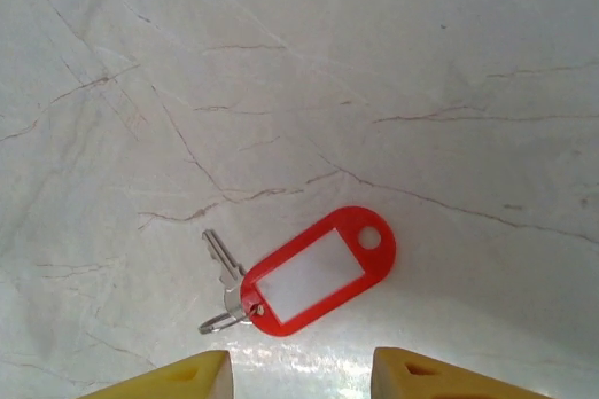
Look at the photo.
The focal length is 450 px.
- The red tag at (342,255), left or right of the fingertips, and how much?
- Right by 1.2 centimetres.
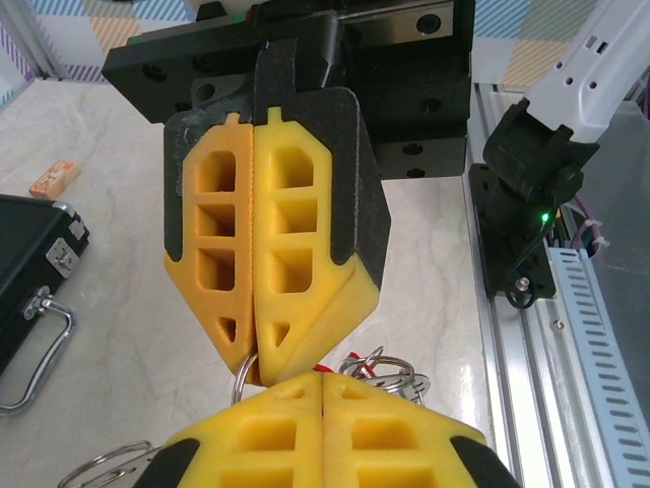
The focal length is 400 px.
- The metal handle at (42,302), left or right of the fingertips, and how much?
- Left by 27.0 centimetres.
